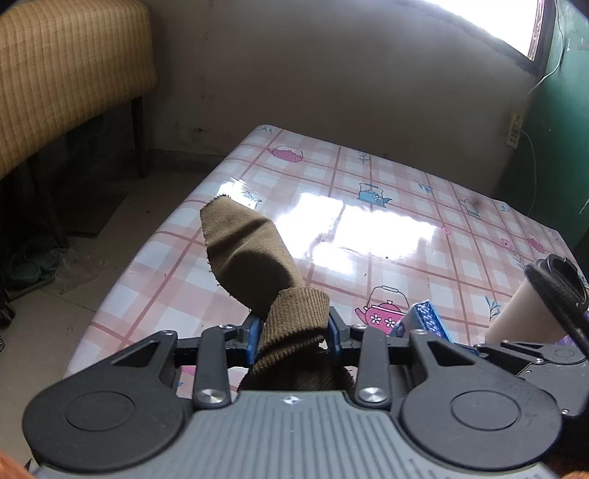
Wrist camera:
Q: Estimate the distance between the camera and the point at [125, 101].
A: That's 680 mm.
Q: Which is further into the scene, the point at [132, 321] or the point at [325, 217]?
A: Probably the point at [325, 217].
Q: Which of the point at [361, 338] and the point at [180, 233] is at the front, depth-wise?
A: Going with the point at [361, 338].
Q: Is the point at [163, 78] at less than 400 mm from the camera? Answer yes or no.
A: no
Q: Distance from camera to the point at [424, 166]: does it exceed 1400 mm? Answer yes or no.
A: no
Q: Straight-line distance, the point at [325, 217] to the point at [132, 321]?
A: approx 261 mm
